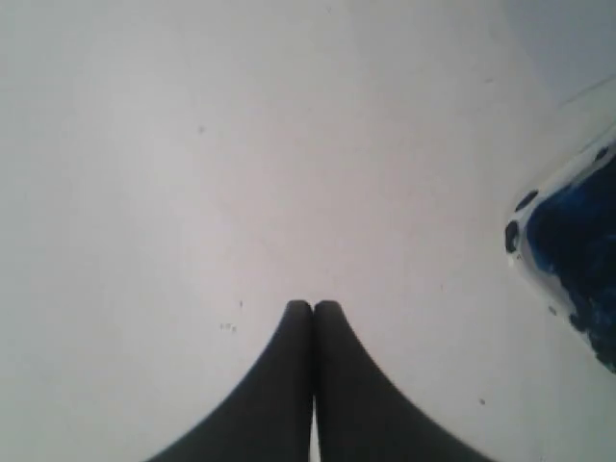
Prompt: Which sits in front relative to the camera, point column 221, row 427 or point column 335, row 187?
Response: Point column 221, row 427.

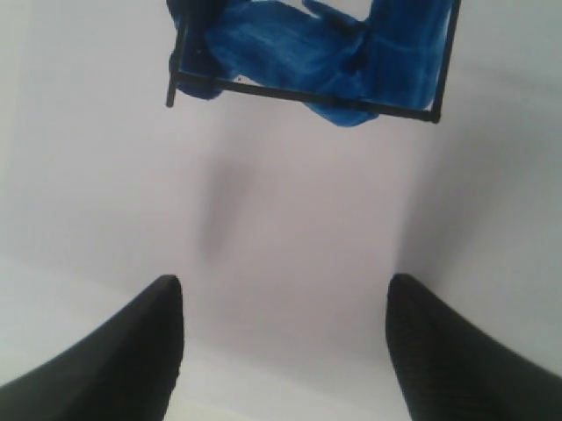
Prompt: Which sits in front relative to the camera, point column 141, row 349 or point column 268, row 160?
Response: Point column 141, row 349.

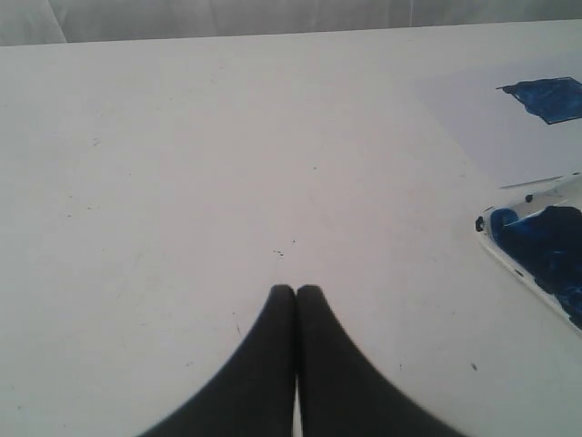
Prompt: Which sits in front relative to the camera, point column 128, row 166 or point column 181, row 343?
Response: Point column 181, row 343.

